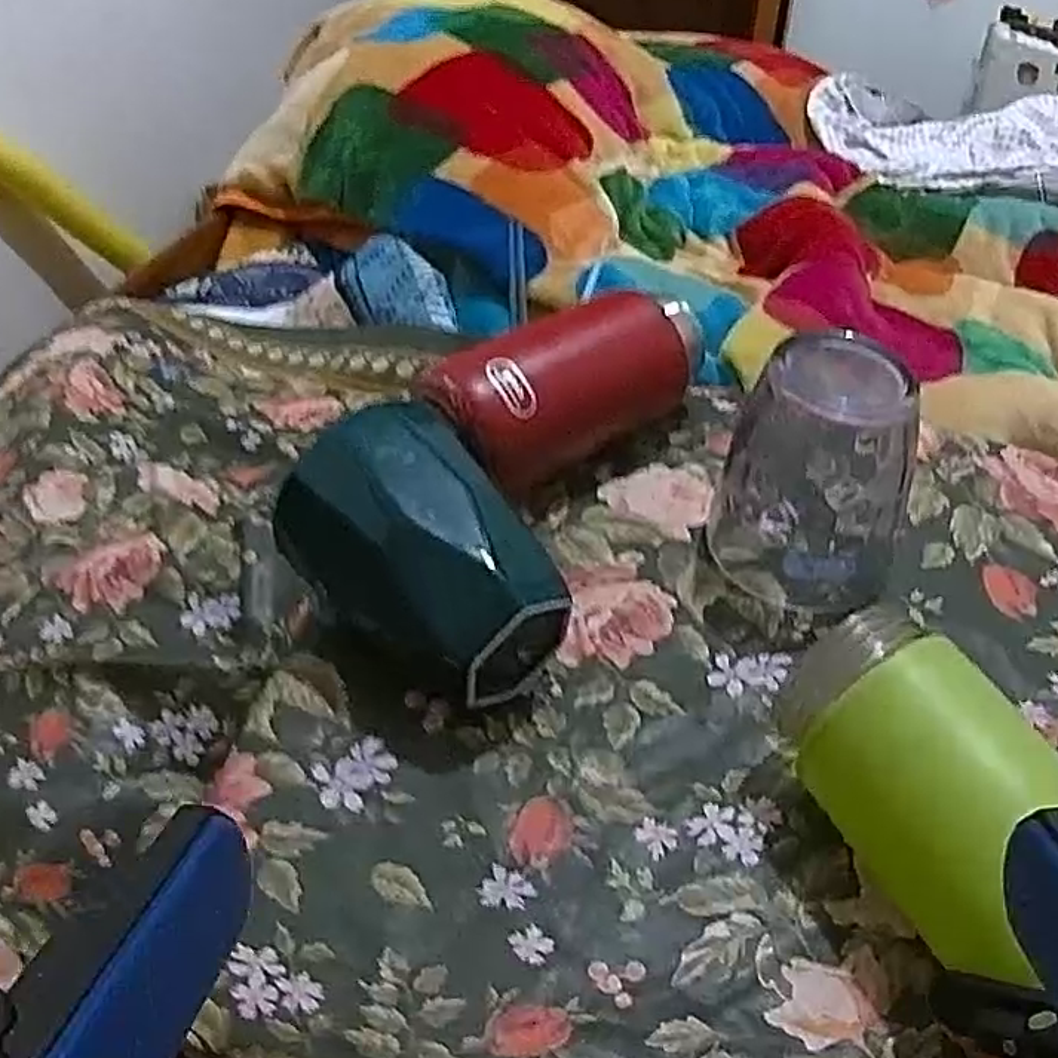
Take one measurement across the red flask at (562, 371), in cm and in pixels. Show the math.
Real size ≈ 5.7 cm
Opposite edges: (535, 321), (604, 447)
Apparent size = √((604 - 535)² + (447 - 321)²) = 144 px
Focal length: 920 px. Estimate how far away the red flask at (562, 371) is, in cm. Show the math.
Distance from the camera = focal length × real size / apparent size = 920 × 5.7 / 144 = 36.4 cm
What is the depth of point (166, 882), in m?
0.090
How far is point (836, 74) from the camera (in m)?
1.035
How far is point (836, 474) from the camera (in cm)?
29.8
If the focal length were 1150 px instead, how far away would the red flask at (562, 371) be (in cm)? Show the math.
Distance from the camera = focal length × real size / apparent size = 1150 × 5.7 / 144 = 45.5 cm
